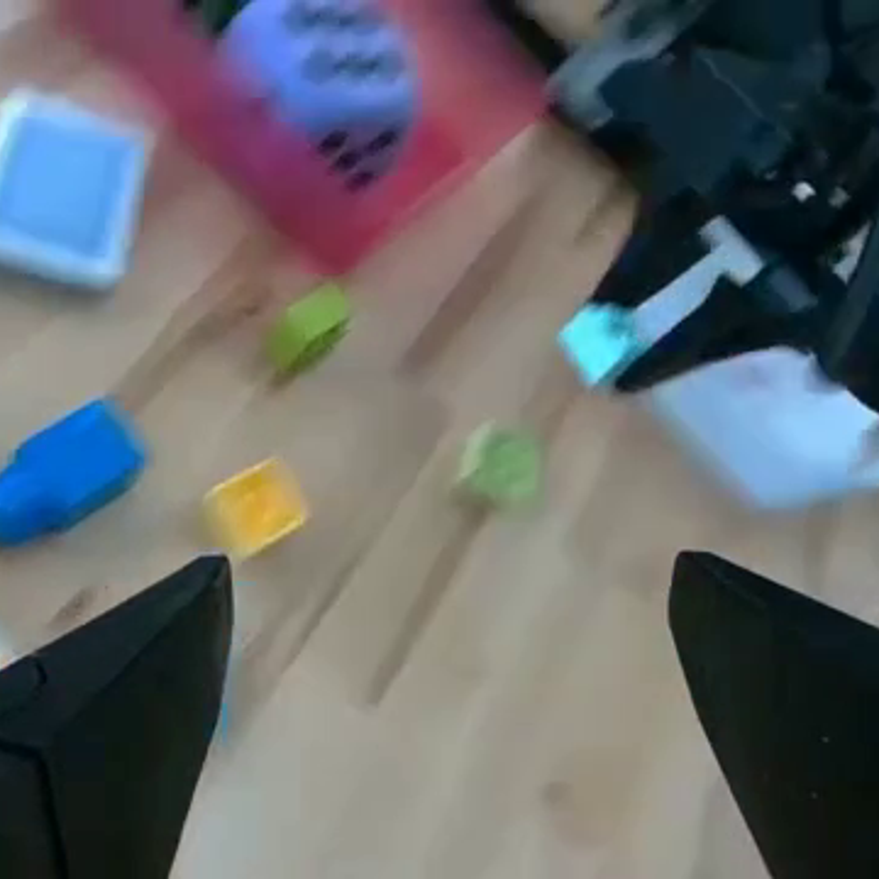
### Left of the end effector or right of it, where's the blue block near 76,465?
Left

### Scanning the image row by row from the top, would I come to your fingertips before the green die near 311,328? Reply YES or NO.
NO

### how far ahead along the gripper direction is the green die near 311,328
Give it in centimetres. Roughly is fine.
Roughly 27 centimetres

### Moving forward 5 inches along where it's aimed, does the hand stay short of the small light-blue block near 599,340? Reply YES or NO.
YES

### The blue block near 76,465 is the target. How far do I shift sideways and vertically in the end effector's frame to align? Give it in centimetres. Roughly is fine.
Left 13 centimetres, then down 5 centimetres

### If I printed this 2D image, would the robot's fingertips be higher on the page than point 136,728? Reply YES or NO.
YES

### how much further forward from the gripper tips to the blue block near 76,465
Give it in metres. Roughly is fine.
Roughly 0.18 metres

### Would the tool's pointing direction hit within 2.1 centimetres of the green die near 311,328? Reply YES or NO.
NO

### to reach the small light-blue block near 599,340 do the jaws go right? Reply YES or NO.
YES

